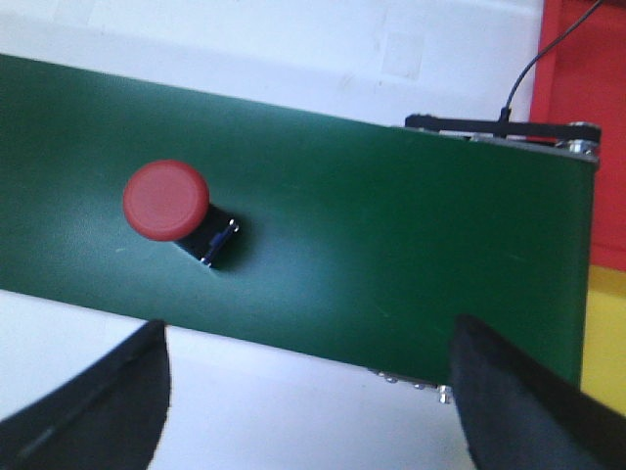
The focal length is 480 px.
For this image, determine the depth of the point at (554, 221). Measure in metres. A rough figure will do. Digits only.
0.28
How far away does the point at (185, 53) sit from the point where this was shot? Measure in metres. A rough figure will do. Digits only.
0.39
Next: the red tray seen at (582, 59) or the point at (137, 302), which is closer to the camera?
point at (137, 302)
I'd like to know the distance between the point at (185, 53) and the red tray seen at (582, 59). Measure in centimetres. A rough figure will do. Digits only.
32
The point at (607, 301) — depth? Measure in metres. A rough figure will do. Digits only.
0.34
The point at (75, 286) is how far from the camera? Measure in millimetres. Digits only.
277
